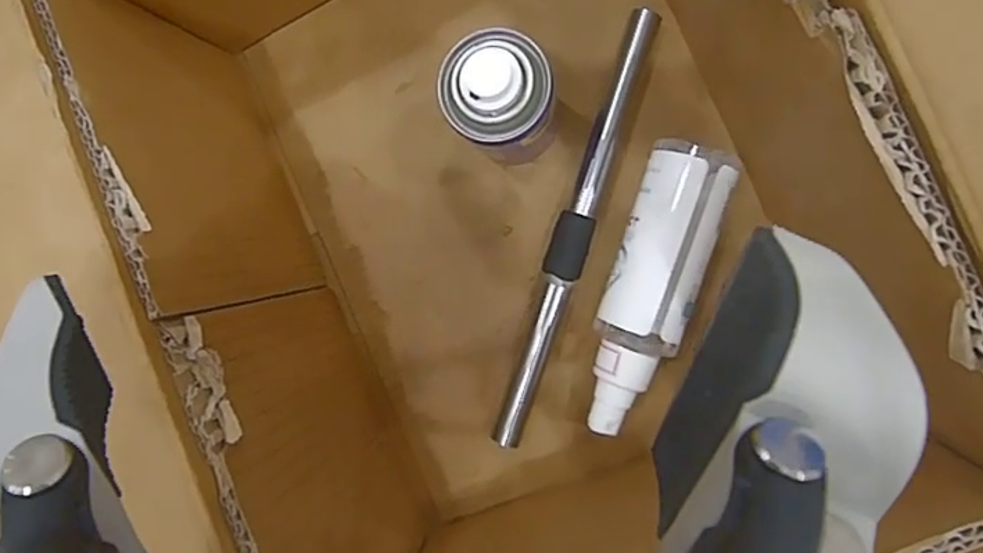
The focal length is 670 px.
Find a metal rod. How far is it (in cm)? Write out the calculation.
Location: (574, 232)
Edge pixels: (503, 445), (648, 8)
Size in the image = √((648 − 503)² + (445 − 8)²) = 460 px
Real size ≈ 22.7 cm
Depth = focal length × real size / size in the image = 670 × 22.7 / 460 = 33.1 cm
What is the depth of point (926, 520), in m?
0.182
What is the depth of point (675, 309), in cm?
29.7
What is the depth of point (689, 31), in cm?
31.4
